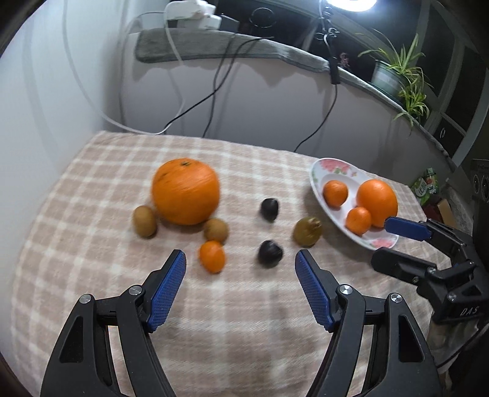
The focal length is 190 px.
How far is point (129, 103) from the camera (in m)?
0.360
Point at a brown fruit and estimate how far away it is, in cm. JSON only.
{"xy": [216, 231], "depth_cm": 17.6}
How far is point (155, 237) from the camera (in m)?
0.175
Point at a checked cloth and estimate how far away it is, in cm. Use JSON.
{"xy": [244, 321], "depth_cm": 14.0}
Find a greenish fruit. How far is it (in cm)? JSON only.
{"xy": [307, 231], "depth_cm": 19.5}
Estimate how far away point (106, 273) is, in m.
0.134
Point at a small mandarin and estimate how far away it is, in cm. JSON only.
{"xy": [212, 256], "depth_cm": 16.0}
